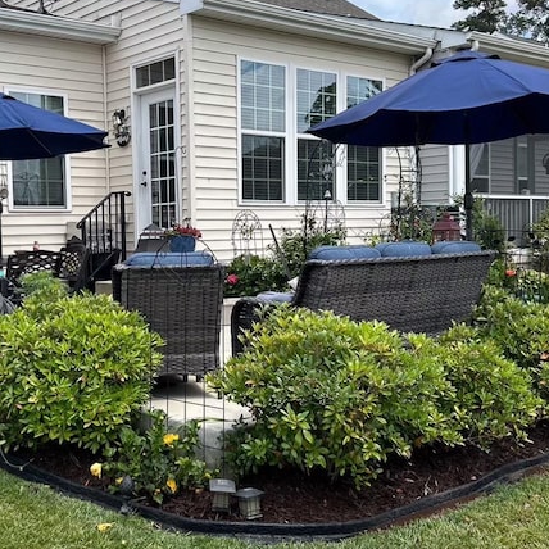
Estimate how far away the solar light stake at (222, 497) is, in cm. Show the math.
Endpoints: (222, 478), (222, 512)
True span ≈ 13.6 cm
Apparent span = 512 − 478 = 34 px
Focal length ≈ 730 px
Depth = focal length × true span / apparent span = 730 × 13.6 / 34 = 292.0 cm
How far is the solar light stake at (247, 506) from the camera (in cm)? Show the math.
Endpoints: (249, 487), (249, 520)
True span ≈ 13.2 cm
Apparent span = 520 − 487 = 33 px
Depth = focal length × true span / apparent span = 730 × 13.2 / 33 = 292.0 cm
